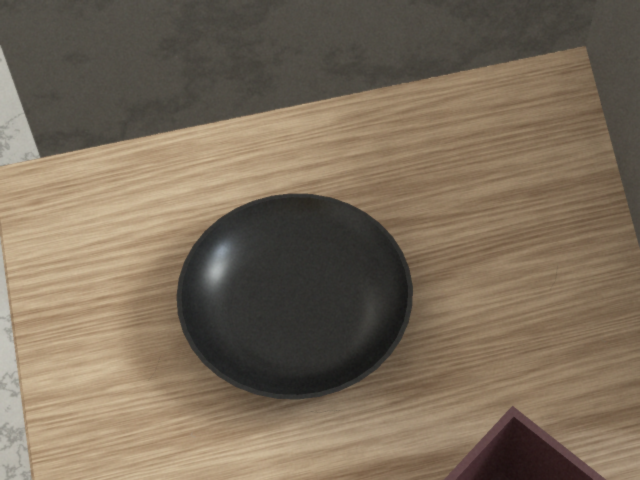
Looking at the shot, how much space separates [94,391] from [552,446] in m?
0.279

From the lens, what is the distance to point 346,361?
2.505 ft

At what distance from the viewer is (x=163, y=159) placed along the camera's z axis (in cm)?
85.5

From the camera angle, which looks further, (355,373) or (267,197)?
(267,197)

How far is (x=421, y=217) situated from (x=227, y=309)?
0.142m

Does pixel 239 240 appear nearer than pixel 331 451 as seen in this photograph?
No

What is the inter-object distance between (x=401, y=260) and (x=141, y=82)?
0.566 metres

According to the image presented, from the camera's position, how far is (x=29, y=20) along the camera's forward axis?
1161 mm

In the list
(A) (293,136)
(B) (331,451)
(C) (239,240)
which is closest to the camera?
(B) (331,451)

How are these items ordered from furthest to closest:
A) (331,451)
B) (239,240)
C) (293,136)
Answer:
(293,136) > (239,240) > (331,451)

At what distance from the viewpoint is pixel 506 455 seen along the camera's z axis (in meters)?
0.708

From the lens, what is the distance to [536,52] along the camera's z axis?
4.542 feet

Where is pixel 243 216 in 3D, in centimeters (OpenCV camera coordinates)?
(-4.8, -1.5, 80.4)

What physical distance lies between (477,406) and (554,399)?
4.6 cm

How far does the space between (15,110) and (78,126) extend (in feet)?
1.768

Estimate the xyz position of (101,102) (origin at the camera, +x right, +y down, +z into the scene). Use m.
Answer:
(-0.220, -0.138, 1.280)

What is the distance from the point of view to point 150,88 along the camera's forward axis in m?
1.281

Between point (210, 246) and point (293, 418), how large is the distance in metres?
0.122

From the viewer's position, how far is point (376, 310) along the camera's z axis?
78.1cm

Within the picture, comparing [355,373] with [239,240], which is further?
[239,240]

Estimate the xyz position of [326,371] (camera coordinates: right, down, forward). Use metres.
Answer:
(0.004, 0.079, 0.761)

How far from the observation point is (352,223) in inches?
31.59

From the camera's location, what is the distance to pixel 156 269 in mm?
810
